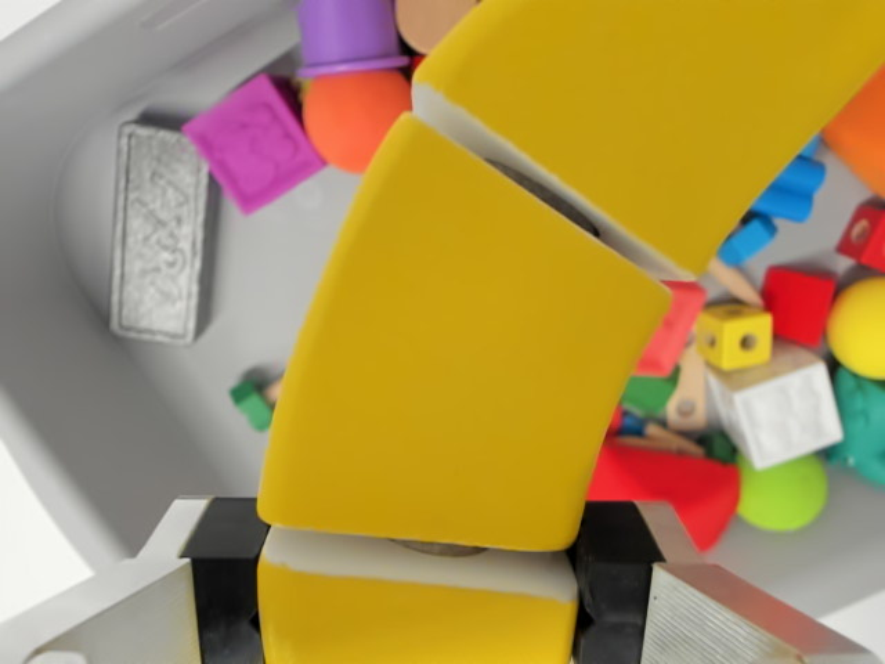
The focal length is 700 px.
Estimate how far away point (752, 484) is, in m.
0.448
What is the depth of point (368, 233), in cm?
7.6
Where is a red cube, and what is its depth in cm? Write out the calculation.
Location: (797, 296)
Edge pixels: (762, 294), (829, 312)
Size in pixels = sqrt((829 - 762)^2 + (312 - 294)^2) = 69 px
Real size ≈ 4.2 cm
Distance = focal length * real size / size in pixels = 700 * 4.2 / 69 = 42.6 cm
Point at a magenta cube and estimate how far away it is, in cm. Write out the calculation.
Location: (250, 137)
Edge pixels: (213, 173), (297, 117)
Size in pixels = sqrt((297 - 213)^2 + (173 - 117)^2) = 101 px
Real size ≈ 5.5 cm
Distance = focal length * real size / size in pixels = 700 * 5.5 / 101 = 38.1 cm
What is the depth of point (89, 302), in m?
0.439
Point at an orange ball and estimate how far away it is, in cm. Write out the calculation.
Location: (351, 109)
Edge pixels: (356, 72), (356, 172)
Size in pixels = 172 - 72 = 100 px
Real size ≈ 4.9 cm
Distance = focal length * real size / size in pixels = 700 * 4.9 / 100 = 34.3 cm
